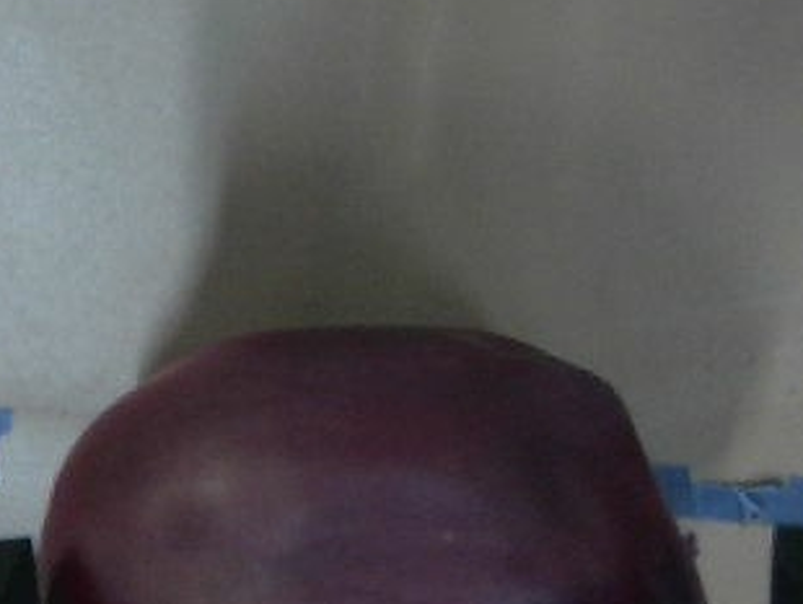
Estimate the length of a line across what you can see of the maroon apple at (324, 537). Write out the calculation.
Actual size ≈ 8.3 cm
Endpoints: (42, 537), (679, 537)
Size in pixels = 679 - 42 = 637 px
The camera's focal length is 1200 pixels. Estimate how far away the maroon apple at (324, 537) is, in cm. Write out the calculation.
Depth = focal length × actual size / size in pixels = 1200 × 8.3 / 637 = 15.6 cm
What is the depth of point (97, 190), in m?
0.18
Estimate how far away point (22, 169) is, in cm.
18.3
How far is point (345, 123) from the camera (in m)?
0.18
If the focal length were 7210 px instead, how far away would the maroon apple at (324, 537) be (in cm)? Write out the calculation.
Depth = focal length × actual size / size in pixels = 7210 × 8.3 / 637 = 93.9 cm
